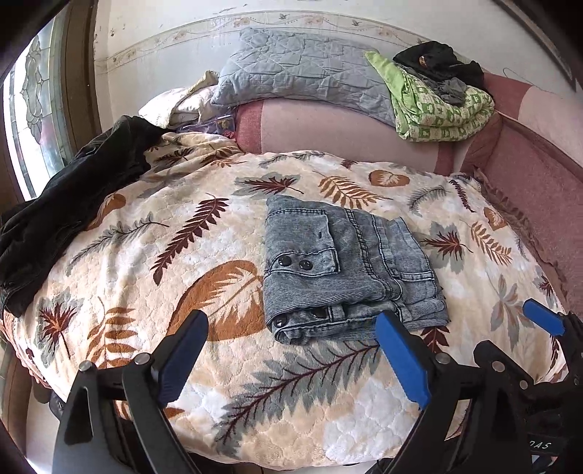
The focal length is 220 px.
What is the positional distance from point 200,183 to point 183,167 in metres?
0.097

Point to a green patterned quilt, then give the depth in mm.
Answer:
[437, 102], 441 mm

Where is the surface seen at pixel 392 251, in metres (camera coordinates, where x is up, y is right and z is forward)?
(0.000, 0.135, 0.275)

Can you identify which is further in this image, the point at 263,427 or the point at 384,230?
the point at 384,230

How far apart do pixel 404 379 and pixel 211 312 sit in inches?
8.27

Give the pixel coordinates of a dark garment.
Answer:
(73,204)

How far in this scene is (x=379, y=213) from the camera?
0.378 metres

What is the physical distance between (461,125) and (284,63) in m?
0.622

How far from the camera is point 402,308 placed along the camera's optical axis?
0.217m

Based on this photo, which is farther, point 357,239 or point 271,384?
point 357,239

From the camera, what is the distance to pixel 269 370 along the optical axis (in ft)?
0.627

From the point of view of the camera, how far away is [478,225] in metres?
0.407

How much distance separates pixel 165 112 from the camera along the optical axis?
0.560 meters

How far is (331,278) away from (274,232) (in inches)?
3.53

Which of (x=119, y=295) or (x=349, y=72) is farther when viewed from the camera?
(x=349, y=72)

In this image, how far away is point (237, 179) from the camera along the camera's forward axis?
0.483 m

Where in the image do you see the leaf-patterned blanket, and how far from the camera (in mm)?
(182, 233), 334 mm

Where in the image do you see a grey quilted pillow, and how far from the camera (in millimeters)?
[302, 69], 506 millimeters

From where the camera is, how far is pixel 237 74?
51.4cm

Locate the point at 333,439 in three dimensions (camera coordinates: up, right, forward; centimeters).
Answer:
(-17.2, 3.9, 14.8)

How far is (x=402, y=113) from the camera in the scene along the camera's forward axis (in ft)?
1.697
